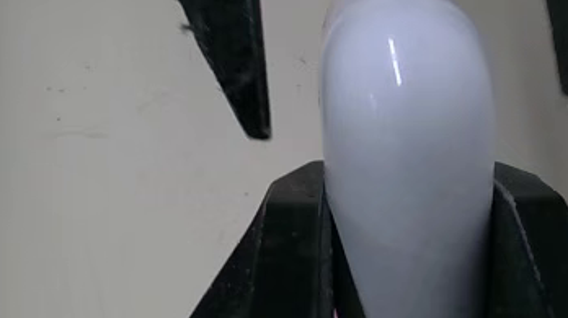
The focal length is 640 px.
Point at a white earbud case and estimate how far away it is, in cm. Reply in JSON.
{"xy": [407, 131], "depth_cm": 6.8}
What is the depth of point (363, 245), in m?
0.073
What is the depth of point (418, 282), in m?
0.072
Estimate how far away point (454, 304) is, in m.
0.074
